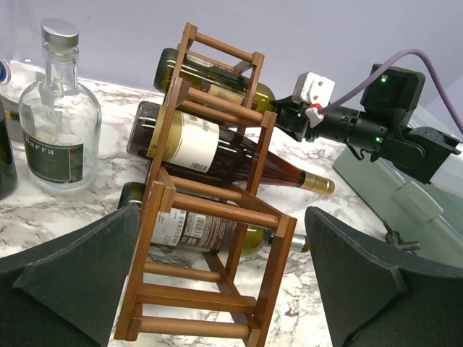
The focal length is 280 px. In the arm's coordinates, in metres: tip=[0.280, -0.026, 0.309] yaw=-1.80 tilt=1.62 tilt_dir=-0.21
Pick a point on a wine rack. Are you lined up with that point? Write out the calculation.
Wine rack: at (251, 314)
Where the gripper would land, going straight down: (163, 300)
Offset right in the image ≈ 0.088 m
Offset up in the image ≈ 0.002 m
Image right, in the arm's axes = (cos(yaw), sin(yaw)) = (cos(-1.80), sin(-1.80)) = (-0.227, -0.974)
Image up, in the arm's axes = (-sin(yaw), cos(yaw)) = (0.974, -0.227)
Move = offset right × image right + offset up × image up = 0.088 × (-0.227, -0.974) + 0.002 × (0.974, -0.227) = (-0.018, -0.086) m
New position = tip + move = (0.280, -0.026) + (-0.018, -0.086) = (0.262, -0.112) m
Length of the move = √((-0.018)² + (-0.086)²) = 0.088 m
Lined up (within 0.02 m)? 0.088 ≥ 0.02, so no
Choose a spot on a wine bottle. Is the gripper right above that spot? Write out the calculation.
Wine bottle: at (207, 77)
Where the gripper would land, going straight down: (163, 300)
Offset right in the image ≈ 0.008 m
Offset up in the image ≈ 0.344 m
Image right, in the arm's axes = (cos(yaw), sin(yaw)) = (cos(-1.80), sin(-1.80)) = (-0.227, -0.974)
Image up, in the arm's axes = (-sin(yaw), cos(yaw)) = (0.974, -0.227)
Move = offset right × image right + offset up × image up = 0.008 × (-0.227, -0.974) + 0.344 × (0.974, -0.227) = (0.333, -0.086) m
New position = tip + move = (0.280, -0.026) + (0.333, -0.086) = (0.613, -0.112) m
Length of the move = √(0.333² + (-0.086)²) = 0.344 m
Lined up (within 0.02 m)? 0.344 ≥ 0.02, so no
